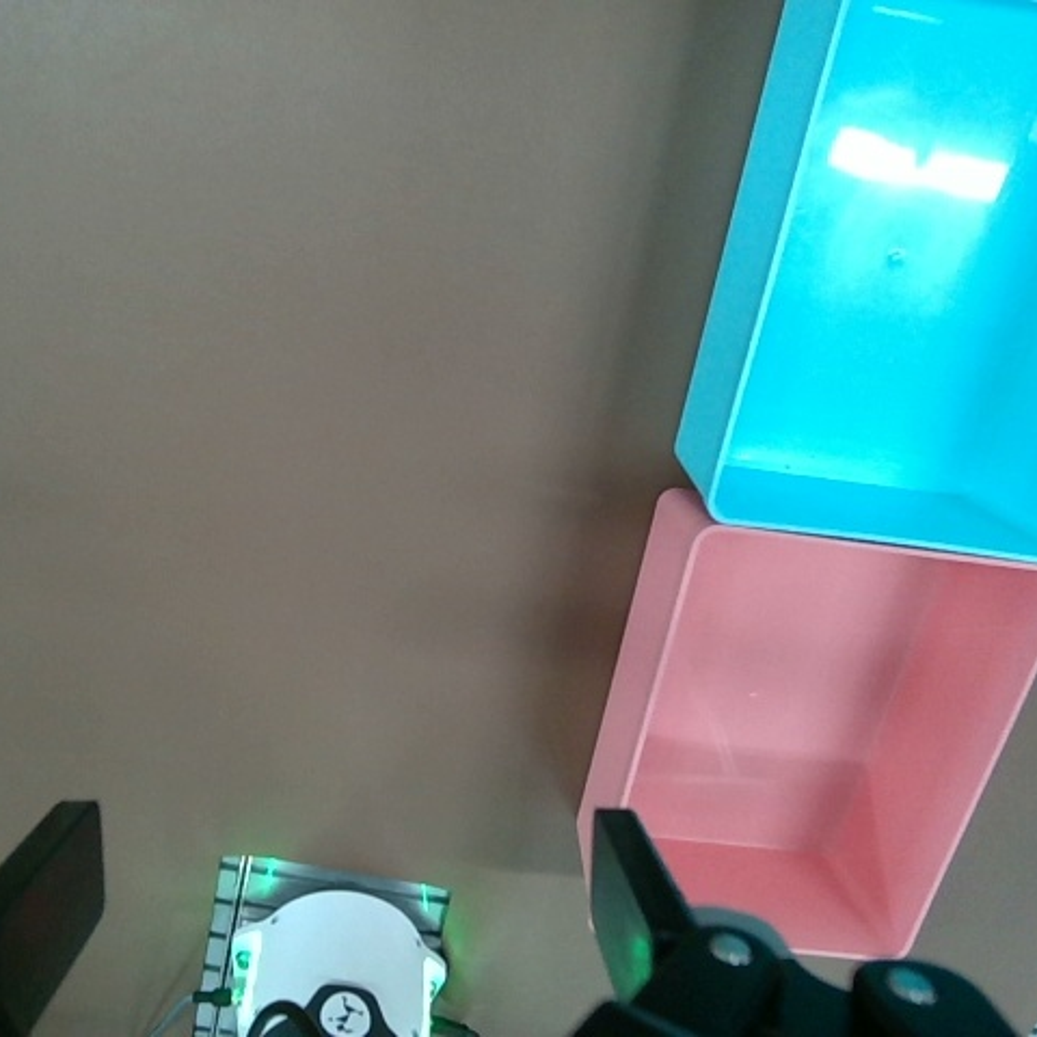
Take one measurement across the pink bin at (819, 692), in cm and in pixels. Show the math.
Physical size ≈ 25.1 cm
Edges: (614, 681), (985, 775)
Size in the image = √((985 - 614)² + (775 - 681)²) = 383 px
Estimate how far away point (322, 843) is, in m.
0.69
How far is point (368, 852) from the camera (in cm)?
69.7
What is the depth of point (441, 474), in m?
0.58
